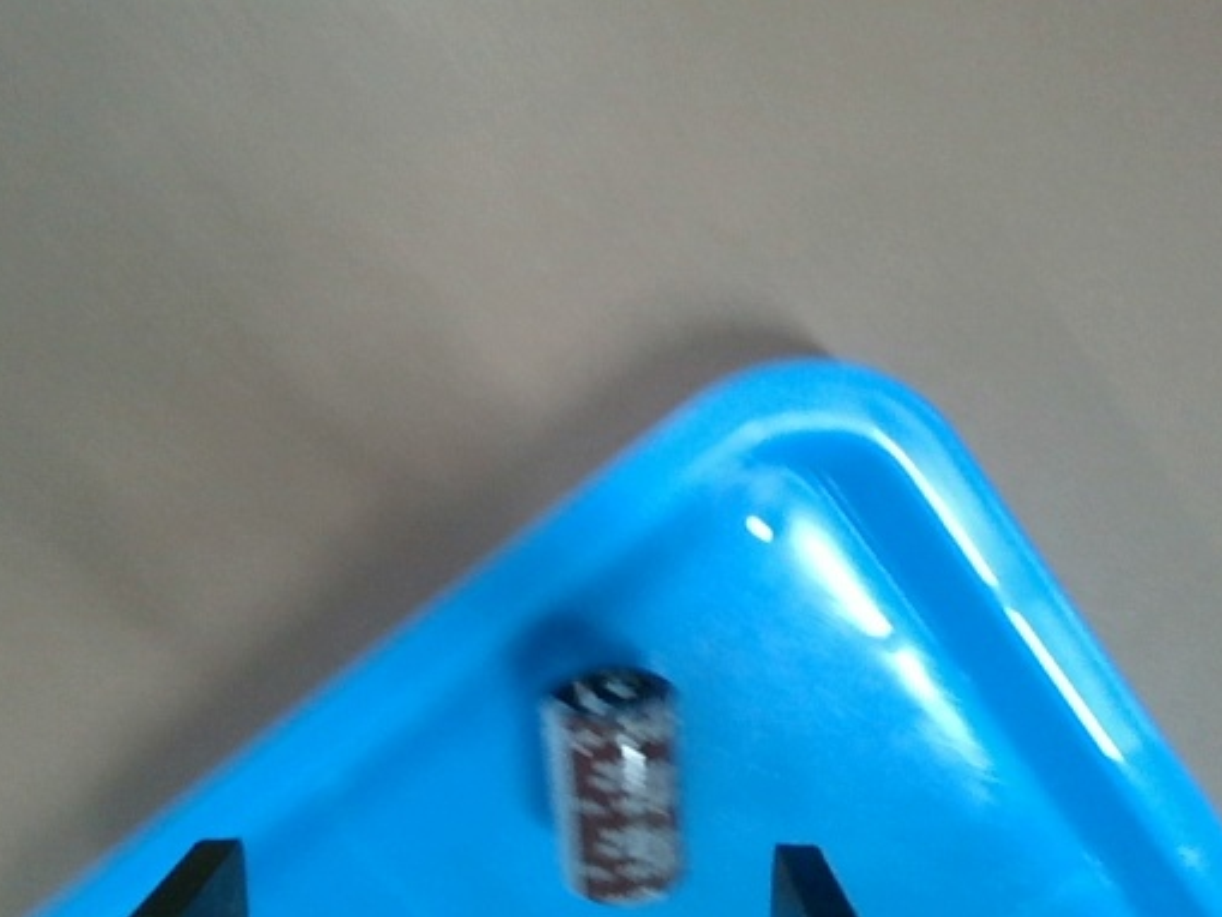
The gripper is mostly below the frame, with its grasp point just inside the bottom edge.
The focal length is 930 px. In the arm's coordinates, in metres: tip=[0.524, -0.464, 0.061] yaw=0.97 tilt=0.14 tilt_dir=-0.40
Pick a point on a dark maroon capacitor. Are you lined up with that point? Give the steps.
Dark maroon capacitor: pixel (615, 788)
Spot straight below the gripper: (517, 740)
Error right in the picture ≈ 0.022 m
Error up in the picture ≈ 0.001 m
Picture right, in the arm's axes = (cos(yaw), sin(yaw)) = (cos(0.97), sin(0.97)) = (0.565, 0.825)
Picture up, in the arm's axes = (-sin(yaw), cos(yaw)) = (-0.825, 0.565)
Move = error right × picture right + error up × picture up = 0.022 × (0.565, 0.825) + 0.001 × (-0.825, 0.565) = (0.012, 0.019) m
New position = tip + move = (0.524, -0.464) + (0.012, 0.019) = (0.536, -0.445) m
Distance to move = √(0.012² + 0.019²) = 0.022 m
Lined up (within 0.02 m)? 0.022 ≥ 0.02, so no
